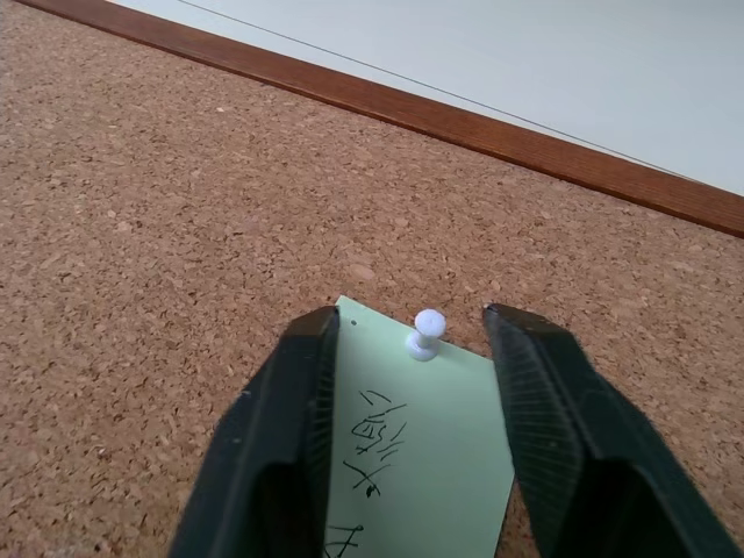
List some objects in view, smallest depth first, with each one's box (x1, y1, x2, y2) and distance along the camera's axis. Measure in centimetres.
1. green paper note: [326, 296, 514, 558], 9.1 cm
2. white push pin: [406, 309, 446, 362], 10.1 cm
3. cork board: [0, 1, 744, 558], 12.7 cm

